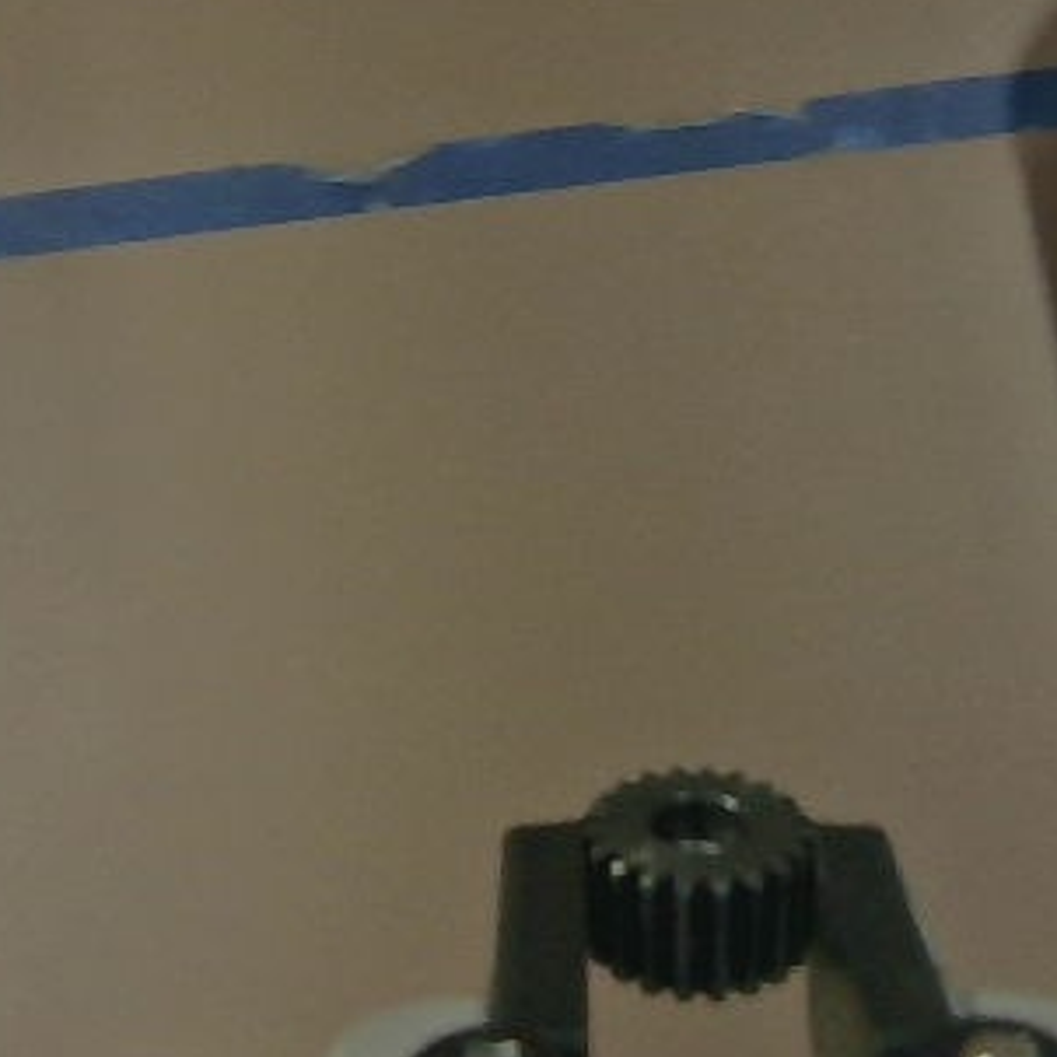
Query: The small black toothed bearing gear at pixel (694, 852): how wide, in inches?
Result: 0.8 in
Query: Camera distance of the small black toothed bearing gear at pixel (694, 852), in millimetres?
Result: 146 mm
